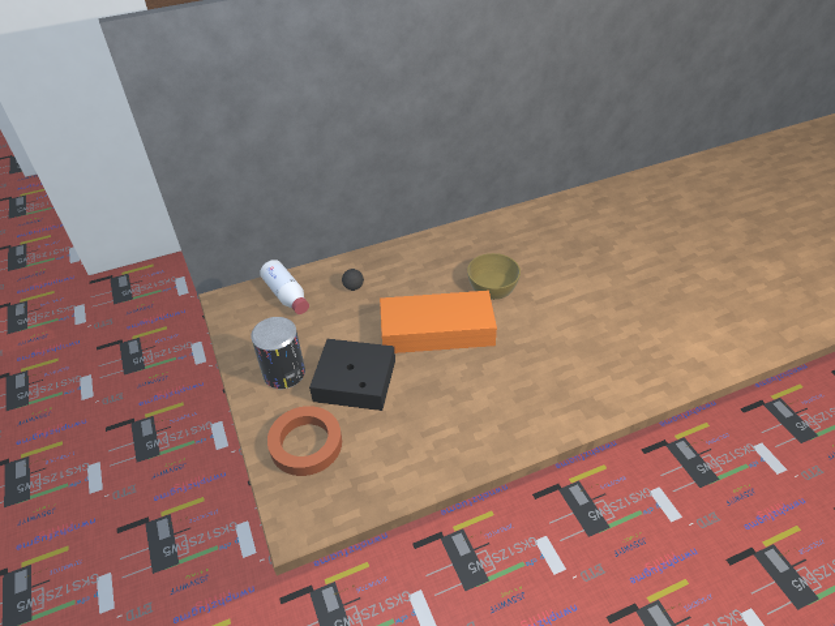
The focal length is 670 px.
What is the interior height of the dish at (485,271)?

Approx. 37 millimetres.

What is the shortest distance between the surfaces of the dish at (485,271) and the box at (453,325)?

Approx. 16 millimetres.

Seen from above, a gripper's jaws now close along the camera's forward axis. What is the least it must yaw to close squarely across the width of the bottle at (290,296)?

Approx. 55°.

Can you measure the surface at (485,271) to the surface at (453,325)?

Approx. 209 millimetres.

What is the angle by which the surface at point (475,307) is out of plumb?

Approx. 90°.

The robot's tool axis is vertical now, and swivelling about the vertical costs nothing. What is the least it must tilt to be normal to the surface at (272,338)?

Approx. 0°.

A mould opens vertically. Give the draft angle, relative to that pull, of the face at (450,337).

Approx. 2°.

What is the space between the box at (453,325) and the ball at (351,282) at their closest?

Approx. 78 millimetres.

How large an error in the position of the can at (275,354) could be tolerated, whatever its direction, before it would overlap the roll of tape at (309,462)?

Approx. 62 millimetres.

